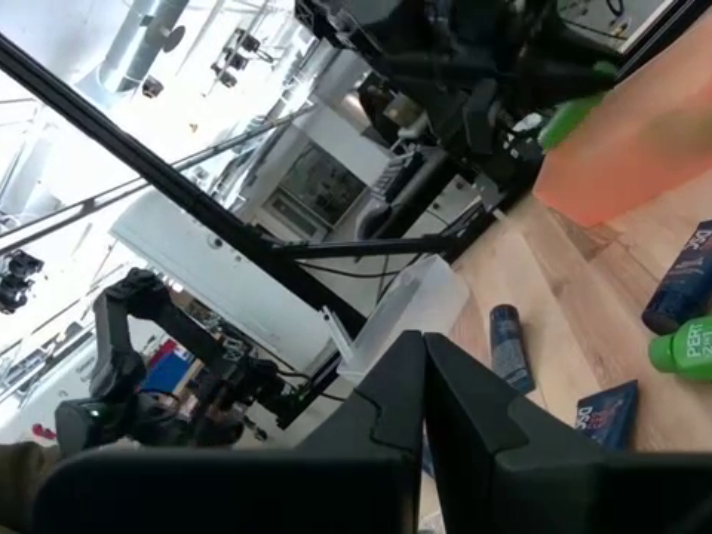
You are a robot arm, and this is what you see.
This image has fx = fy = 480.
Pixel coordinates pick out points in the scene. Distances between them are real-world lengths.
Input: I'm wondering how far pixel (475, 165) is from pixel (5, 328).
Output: ~5.30 m
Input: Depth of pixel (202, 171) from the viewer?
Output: Roughly 5.11 m from the viewpoint.
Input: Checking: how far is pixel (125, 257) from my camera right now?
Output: It's roughly 4.92 m from the lens.
